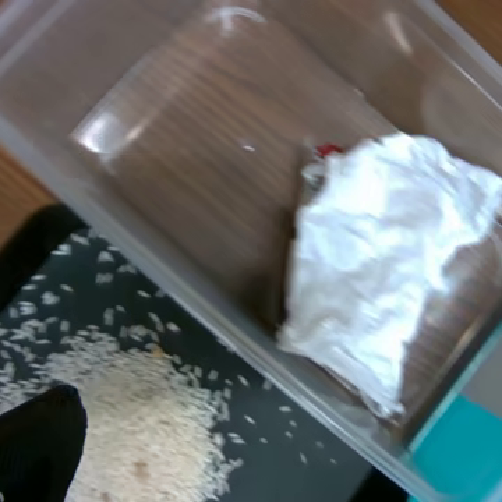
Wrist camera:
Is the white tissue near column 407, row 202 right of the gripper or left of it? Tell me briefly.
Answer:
The white tissue? right.
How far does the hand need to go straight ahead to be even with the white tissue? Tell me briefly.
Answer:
About 0.190 meters.
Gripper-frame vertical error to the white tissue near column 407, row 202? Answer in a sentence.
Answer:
You'd move 0.022 meters down.
